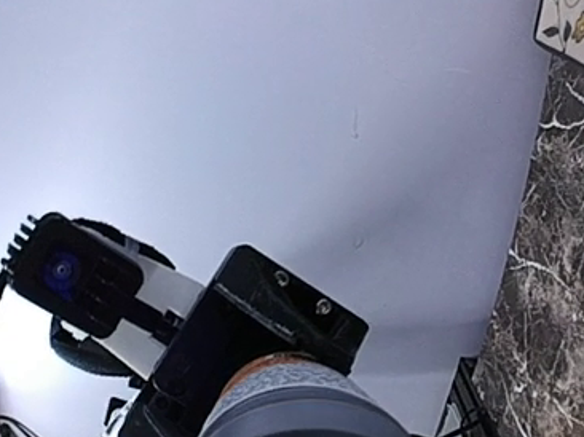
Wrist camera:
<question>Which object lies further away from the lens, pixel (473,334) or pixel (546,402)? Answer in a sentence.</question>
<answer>Pixel (473,334) sits farther back.</answer>
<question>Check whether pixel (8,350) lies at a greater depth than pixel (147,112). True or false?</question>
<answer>true</answer>
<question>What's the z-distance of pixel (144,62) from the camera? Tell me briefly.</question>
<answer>64.0 cm or so.</answer>
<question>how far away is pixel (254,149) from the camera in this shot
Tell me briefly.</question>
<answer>Looks like 67.1 cm.</answer>
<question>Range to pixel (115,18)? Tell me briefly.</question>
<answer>Looks like 62.4 cm.</answer>
